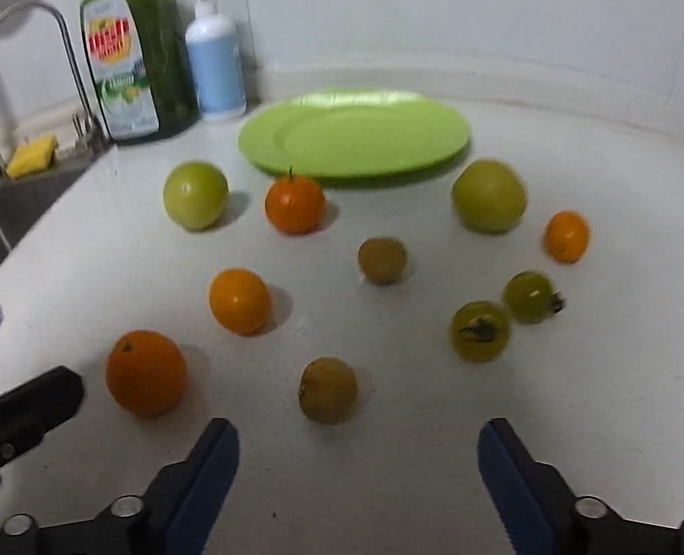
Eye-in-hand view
**quick q: the empty green plate at (x=354, y=132) farther from cam than the brown fruit at (x=327, y=390)? Write 1 for yes and 0 for no.**
1

**Need depth of the large orange at (x=146, y=371) from the camera. Roughly is fine. Use a full sentence.**
From where the picture was taken, the large orange at (x=146, y=371) is about 0.17 metres away.

**From the empty green plate at (x=354, y=132), how far is the large orange at (x=146, y=371)? Roughly is fine. Use a full sentence.**
The empty green plate at (x=354, y=132) and the large orange at (x=146, y=371) sit about 0.31 metres from each other.

**How far does the spot at (x=662, y=197) lie from the point of view of this shot? Roughly is fine. Use a full sentence.**
Along the camera's viewing axis, the spot at (x=662, y=197) is 0.31 metres out.

**What depth would a depth sensor at the camera report for the spot at (x=563, y=176)? Roughly is fine. Use a full sentence.**
The spot at (x=563, y=176) appears at a camera distance of 0.33 metres.

**What is the distance between the camera and the spot at (x=557, y=315)? Roughly is fine. Use a full sentence.**
The image puts the spot at (x=557, y=315) at a depth of 0.21 metres.

**Which is at a greater distance from the camera, the spot at (x=422, y=381) or the spot at (x=142, y=291)? Use a full sentence.**
Between the spot at (x=422, y=381) and the spot at (x=142, y=291), the more distant from the lens is the spot at (x=142, y=291).

